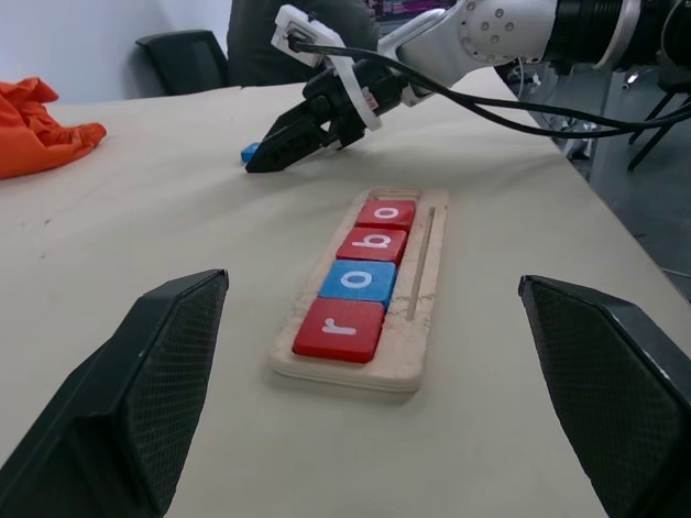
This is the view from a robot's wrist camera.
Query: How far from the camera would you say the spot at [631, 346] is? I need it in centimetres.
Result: 7 centimetres
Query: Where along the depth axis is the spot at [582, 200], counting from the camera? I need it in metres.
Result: 0.27 metres
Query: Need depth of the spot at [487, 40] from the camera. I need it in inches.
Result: 12 inches
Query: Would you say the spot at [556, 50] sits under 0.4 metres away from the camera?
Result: yes
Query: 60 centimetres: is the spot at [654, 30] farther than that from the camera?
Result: no
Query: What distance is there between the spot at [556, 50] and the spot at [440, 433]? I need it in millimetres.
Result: 280 millimetres
